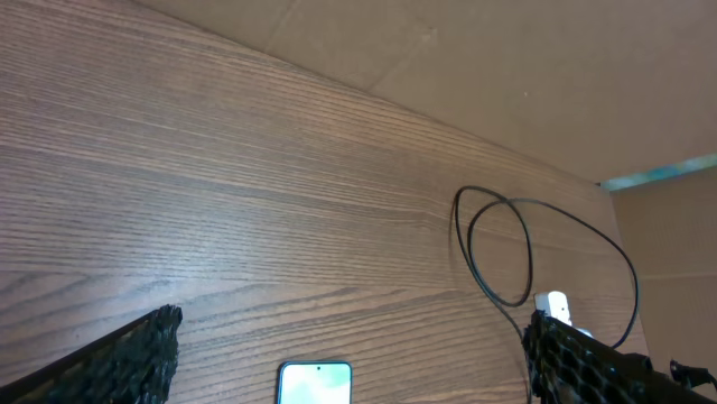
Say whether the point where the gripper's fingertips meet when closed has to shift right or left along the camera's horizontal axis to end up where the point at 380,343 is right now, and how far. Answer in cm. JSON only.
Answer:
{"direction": "right", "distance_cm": 2.4}

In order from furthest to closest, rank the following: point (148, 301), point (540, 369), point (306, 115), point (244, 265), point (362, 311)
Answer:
point (306, 115)
point (362, 311)
point (244, 265)
point (148, 301)
point (540, 369)

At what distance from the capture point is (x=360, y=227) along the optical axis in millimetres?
425

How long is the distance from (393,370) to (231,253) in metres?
0.218

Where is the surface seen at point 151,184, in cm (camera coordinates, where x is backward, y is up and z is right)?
(-30.9, 1.6, -17.7)

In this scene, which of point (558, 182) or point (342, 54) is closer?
point (342, 54)

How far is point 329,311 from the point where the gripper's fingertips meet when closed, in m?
0.291

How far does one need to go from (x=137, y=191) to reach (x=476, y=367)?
17.37 inches

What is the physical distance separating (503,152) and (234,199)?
1.629 feet

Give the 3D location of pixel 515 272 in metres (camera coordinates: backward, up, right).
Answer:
(-0.579, -0.110, 0.249)

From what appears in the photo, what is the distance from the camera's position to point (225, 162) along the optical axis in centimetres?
35.2

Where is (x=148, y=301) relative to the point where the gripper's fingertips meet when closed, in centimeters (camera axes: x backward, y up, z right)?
(-19.0, -4.4, -16.6)

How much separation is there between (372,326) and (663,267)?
76.9cm

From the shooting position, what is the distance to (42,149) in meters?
0.271

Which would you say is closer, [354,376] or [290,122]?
[354,376]

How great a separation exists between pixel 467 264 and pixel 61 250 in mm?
452

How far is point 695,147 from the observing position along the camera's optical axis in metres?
0.691

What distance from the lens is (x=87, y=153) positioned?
288 mm

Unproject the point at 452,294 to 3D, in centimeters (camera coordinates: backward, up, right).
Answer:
(-48.3, -12.2, 12.3)

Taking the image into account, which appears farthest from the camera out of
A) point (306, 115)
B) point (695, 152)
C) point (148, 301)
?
point (695, 152)

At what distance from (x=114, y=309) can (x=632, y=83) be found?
65.2cm

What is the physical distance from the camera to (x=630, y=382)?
6.4 centimetres

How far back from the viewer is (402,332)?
42.0cm

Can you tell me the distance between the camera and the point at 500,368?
1.640 ft

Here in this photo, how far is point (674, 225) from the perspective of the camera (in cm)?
79.4

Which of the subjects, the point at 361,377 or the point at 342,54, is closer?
the point at 361,377

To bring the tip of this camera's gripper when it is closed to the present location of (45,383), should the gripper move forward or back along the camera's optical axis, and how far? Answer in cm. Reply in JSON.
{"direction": "back", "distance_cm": 3.7}
